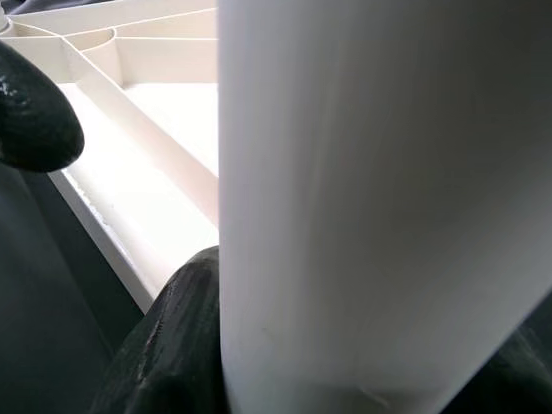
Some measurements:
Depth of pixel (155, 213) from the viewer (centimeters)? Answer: 17 cm
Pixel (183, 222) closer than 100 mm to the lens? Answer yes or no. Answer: no
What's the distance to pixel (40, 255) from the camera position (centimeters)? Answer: 15 cm
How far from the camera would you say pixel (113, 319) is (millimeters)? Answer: 134 mm
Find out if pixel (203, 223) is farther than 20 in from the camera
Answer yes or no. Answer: no
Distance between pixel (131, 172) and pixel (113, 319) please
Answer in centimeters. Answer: 8 cm
